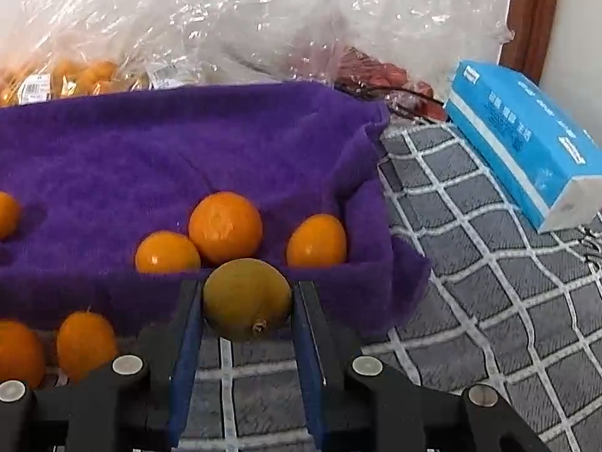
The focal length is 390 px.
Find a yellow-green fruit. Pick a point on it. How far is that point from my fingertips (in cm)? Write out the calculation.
Where the fingertips would meet: pixel (250, 302), depth ≈ 12.9 cm
Yellow-green fruit: pixel (247, 298), depth ≈ 10.9 cm
Ahead = object depth - fingertip depth = 10.9 - 12.9 = -2.0 cm
Right of the fingertips ≈ -0.1 cm
Down from the fingertips ≈ -0.7 cm
Straight-line distance = √(ahead² + right² + down²) = √((-2.0)² + (-0.1)² + (-0.7)²) = 2.1 cm
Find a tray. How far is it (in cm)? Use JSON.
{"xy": [138, 157], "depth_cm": 30.3}
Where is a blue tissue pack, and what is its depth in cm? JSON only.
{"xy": [529, 144], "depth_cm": 22.3}
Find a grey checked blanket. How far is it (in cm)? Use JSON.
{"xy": [523, 270], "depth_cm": 19.5}
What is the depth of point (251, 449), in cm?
14.1
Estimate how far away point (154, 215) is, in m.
0.25
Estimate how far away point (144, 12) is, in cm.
36.5
